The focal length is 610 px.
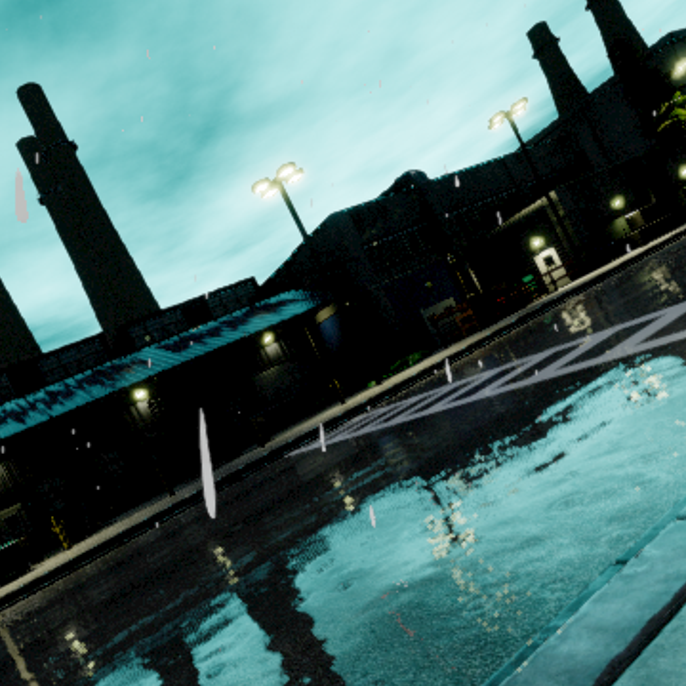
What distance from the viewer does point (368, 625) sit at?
356 centimetres

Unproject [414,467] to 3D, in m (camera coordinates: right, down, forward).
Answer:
(0.86, 1.59, 7.50)

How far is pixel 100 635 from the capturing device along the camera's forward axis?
647 centimetres

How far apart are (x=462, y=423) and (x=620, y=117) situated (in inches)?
2724

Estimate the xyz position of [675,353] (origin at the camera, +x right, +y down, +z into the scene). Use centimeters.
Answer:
(363, 17, 702)

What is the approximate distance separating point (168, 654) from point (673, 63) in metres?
71.8

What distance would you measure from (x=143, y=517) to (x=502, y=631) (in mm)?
16148

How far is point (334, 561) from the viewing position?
5.18 meters

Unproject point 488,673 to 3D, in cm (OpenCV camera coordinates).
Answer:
(63, 144, 255)

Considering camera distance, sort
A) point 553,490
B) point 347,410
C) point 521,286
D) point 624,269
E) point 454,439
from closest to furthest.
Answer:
point 553,490 → point 454,439 → point 347,410 → point 624,269 → point 521,286

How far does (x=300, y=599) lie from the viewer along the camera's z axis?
15.1 feet

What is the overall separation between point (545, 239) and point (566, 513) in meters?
34.9

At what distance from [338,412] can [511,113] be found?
2229cm

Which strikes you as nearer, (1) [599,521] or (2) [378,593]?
(1) [599,521]

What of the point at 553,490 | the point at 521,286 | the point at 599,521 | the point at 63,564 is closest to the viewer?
the point at 599,521

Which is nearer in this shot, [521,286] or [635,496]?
[635,496]

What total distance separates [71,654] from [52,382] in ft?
112

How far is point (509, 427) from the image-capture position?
722 centimetres

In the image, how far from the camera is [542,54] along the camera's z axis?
78839 mm

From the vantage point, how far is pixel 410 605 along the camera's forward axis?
11.8 feet

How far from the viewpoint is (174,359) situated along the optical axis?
32.9 meters

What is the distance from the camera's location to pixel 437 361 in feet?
76.2
